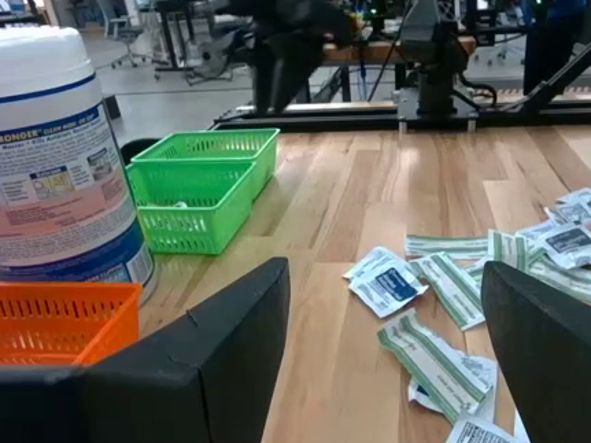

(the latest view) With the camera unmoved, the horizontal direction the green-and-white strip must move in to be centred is left.
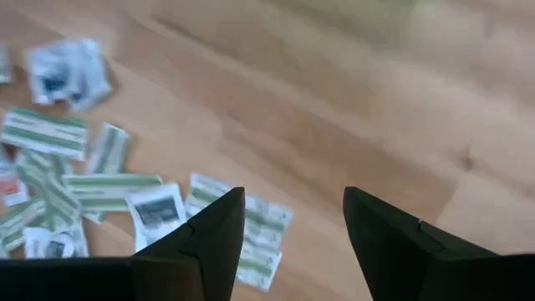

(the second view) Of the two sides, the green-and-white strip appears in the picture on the left.
